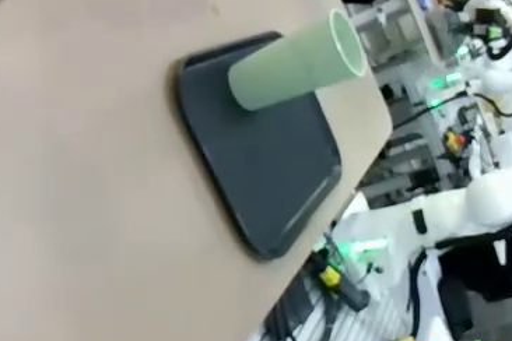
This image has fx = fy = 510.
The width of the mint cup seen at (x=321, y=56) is 2.9 inches.
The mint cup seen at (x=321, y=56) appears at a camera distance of 22.3 inches.
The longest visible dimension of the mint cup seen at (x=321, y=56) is 6.8 inches.
